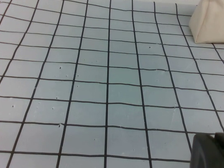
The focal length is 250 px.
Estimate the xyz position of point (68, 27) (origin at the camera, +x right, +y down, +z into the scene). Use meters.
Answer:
(-0.098, -0.128, 0.578)

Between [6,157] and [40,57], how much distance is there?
21.9 cm

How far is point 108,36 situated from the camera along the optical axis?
56.9 centimetres

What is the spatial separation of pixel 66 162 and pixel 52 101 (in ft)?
0.37

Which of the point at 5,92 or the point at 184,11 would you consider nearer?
the point at 5,92

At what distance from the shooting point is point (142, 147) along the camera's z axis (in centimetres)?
36.1

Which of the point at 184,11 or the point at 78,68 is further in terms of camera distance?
the point at 184,11

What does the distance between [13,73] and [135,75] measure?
0.22m

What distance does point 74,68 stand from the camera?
0.48 m

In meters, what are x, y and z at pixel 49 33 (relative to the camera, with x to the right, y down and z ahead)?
(-0.134, -0.110, 0.553)

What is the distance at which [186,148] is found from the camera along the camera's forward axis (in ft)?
1.20

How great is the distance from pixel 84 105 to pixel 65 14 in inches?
11.84

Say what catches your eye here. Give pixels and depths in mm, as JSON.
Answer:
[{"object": "case", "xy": [223, 16], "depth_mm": 576}]

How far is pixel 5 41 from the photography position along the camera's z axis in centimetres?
50.9

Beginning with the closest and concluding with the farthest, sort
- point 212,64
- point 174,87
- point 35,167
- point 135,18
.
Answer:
point 35,167, point 174,87, point 212,64, point 135,18

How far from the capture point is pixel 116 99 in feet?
1.39

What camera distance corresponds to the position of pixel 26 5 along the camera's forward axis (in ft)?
2.06

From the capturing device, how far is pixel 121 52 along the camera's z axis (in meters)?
0.53
